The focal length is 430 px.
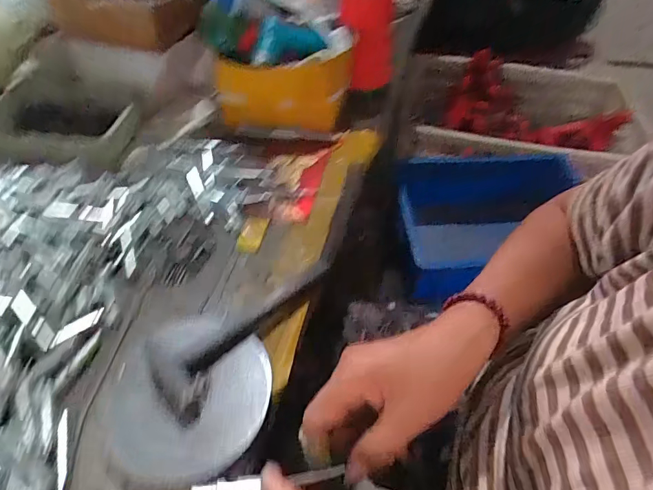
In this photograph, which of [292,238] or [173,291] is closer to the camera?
[173,291]

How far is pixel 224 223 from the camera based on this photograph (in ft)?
1.546

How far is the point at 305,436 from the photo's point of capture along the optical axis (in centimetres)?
29.3

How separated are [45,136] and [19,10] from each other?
0.680ft

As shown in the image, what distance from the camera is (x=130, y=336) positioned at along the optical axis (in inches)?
14.69

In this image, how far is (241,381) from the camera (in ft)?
1.103

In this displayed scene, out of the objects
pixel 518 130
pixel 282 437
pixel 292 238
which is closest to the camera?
pixel 292 238

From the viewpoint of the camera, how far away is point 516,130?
4.678 ft

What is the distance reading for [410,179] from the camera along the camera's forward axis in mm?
1043

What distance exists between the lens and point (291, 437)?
53.8 centimetres

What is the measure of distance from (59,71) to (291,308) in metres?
0.590

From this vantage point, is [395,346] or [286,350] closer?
[395,346]

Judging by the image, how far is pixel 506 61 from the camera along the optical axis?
1430 millimetres

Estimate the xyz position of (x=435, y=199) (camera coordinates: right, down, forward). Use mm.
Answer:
(271, -113, 1079)

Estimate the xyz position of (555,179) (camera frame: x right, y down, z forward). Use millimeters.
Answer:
(569, -163, 1082)

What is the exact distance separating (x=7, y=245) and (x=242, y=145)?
28.2 cm

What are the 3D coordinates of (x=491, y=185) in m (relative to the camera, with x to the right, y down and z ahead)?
(0.415, -0.149, 1.092)

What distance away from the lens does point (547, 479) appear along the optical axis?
280mm

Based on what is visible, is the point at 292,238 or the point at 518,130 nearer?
the point at 292,238

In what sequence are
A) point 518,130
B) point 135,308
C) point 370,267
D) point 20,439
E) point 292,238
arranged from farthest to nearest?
point 518,130, point 370,267, point 292,238, point 135,308, point 20,439

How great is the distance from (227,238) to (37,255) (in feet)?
0.561

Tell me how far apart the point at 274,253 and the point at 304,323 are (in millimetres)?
88

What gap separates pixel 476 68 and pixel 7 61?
119.9 cm
